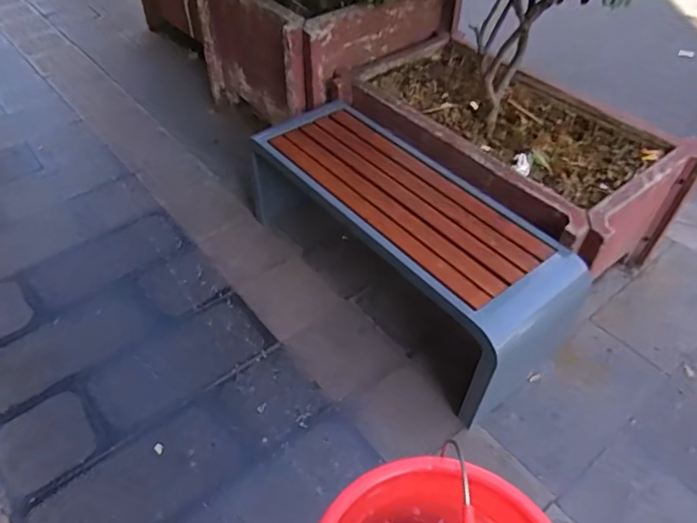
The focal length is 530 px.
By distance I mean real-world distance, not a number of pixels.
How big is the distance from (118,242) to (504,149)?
151.2 centimetres

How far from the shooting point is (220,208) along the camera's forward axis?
85.99 inches

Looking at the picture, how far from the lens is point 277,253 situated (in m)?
2.047

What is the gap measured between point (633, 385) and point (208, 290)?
1.477 meters

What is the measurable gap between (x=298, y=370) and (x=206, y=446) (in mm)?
361

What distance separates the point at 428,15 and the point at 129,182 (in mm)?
1447

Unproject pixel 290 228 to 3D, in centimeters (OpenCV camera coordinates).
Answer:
(-23.4, -13.1, 210.6)

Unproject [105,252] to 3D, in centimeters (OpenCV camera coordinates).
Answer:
(-96.2, -3.5, 205.7)

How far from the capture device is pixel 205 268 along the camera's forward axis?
2.008 m

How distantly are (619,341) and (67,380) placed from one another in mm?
1870

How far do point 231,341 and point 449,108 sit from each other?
45.25 inches

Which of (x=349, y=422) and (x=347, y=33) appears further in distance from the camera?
(x=347, y=33)

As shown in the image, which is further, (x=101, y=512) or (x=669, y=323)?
(x=669, y=323)

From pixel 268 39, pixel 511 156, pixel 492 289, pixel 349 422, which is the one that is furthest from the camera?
pixel 268 39

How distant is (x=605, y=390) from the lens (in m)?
1.687

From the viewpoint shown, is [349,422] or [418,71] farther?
[418,71]

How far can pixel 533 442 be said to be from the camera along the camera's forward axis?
157.0cm

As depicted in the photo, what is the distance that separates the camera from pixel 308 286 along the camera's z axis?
1.962 m

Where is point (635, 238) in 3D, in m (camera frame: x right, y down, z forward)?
(1.003, -0.079, 1.864)

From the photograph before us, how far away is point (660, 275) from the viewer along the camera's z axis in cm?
206.4

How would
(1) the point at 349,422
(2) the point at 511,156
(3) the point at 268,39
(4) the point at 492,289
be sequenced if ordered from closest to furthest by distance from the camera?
(4) the point at 492,289 → (1) the point at 349,422 → (2) the point at 511,156 → (3) the point at 268,39

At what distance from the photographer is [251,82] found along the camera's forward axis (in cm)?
225.5

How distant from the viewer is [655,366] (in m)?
1.772
